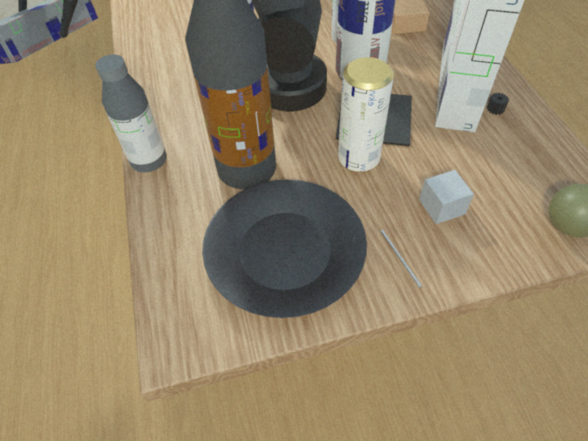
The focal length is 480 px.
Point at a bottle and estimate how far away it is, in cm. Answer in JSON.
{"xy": [130, 115], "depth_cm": 53.3}
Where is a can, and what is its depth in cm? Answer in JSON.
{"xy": [364, 112], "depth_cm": 51.3}
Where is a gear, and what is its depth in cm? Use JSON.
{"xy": [497, 104], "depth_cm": 63.4}
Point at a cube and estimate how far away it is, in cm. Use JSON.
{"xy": [445, 196], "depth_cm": 51.8}
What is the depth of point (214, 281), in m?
0.489
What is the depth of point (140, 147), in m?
0.571
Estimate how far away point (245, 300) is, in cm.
47.8
